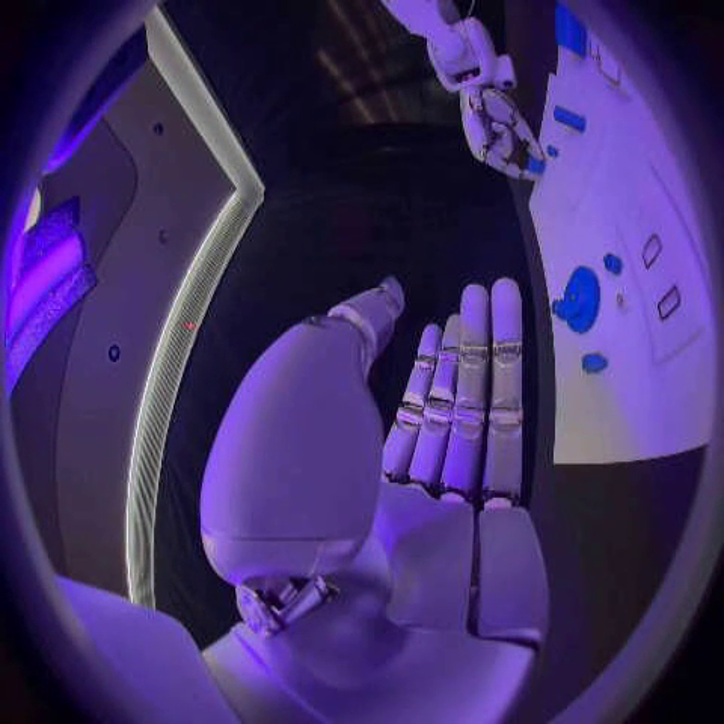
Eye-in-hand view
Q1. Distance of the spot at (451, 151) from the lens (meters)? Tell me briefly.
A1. Around 0.961 m.

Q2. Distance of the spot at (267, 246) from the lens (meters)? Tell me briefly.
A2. Around 1.137 m.

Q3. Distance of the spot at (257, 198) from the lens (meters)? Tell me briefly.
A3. Around 1.464 m.

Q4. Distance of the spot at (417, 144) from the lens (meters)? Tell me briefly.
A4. Around 1.071 m.

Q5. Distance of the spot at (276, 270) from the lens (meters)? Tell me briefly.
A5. Around 1.014 m.

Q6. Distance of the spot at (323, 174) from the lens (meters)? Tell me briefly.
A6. Around 1.265 m.

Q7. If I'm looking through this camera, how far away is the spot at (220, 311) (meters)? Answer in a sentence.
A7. The spot at (220, 311) sits about 1.055 m away.

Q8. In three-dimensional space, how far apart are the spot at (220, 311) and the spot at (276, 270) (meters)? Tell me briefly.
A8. Around 0.431 m.

